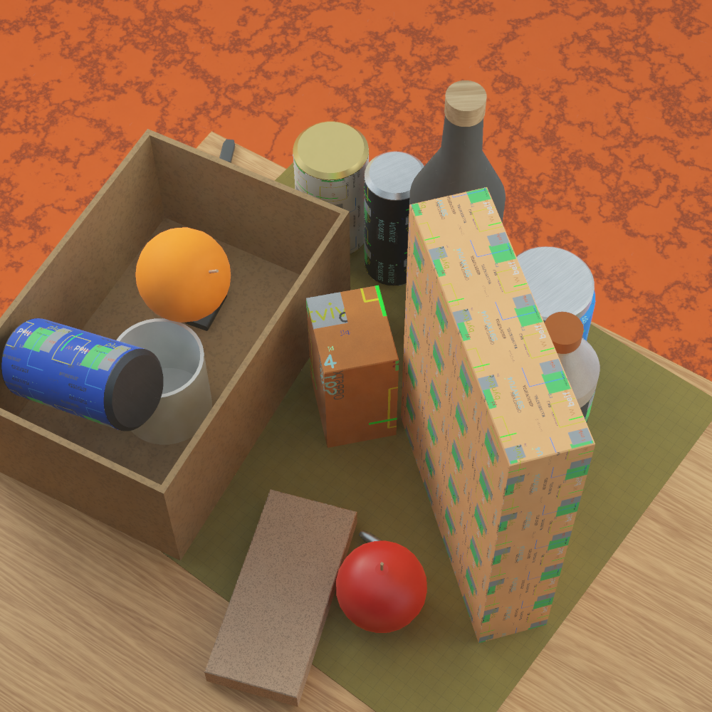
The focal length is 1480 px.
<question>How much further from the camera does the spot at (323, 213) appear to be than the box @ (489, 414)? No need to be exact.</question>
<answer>By about 0.3 metres.</answer>
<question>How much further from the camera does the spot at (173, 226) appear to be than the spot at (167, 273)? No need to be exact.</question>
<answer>By about 0.2 metres.</answer>
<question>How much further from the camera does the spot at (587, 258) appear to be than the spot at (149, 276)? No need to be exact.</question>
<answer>By about 1.3 metres.</answer>
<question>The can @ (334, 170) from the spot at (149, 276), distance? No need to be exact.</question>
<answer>They're about 0.2 metres apart.</answer>
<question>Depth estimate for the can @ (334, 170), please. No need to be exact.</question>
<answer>It's 1.3 metres away.</answer>
